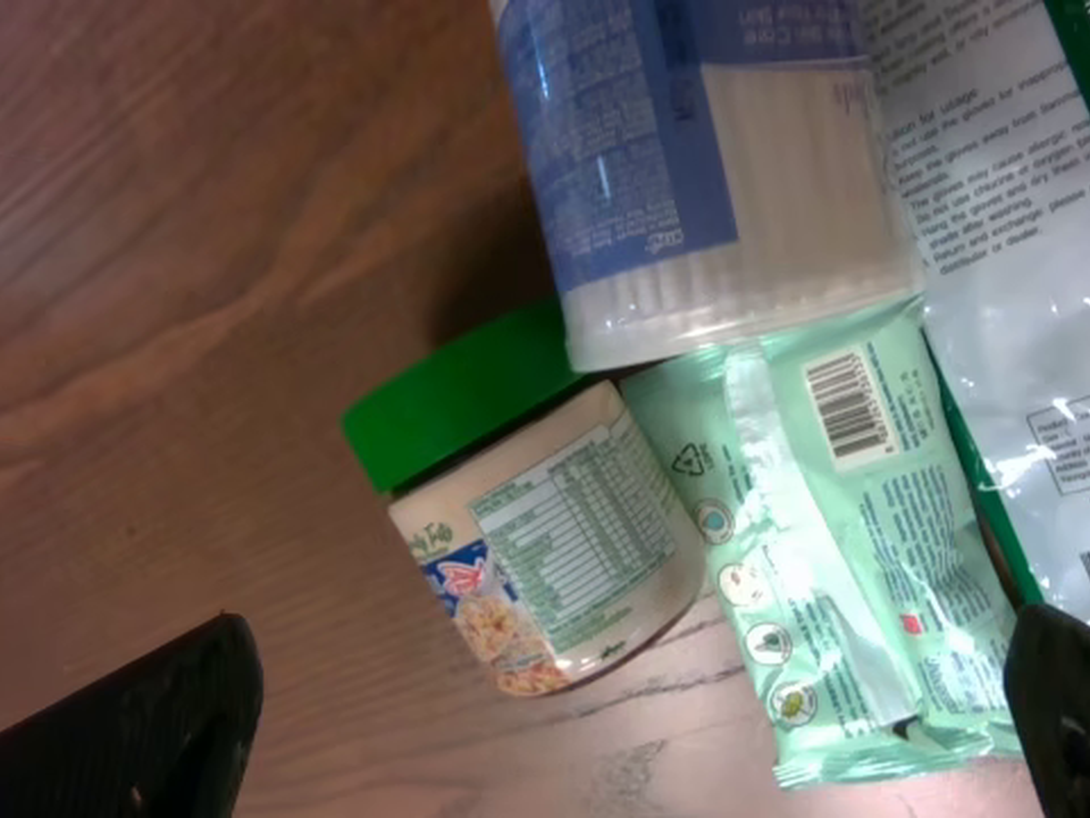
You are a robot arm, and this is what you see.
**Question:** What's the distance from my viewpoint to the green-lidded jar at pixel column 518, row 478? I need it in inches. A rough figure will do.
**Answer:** 6 inches

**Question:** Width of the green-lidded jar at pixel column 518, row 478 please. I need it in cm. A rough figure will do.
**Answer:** 6 centimetres

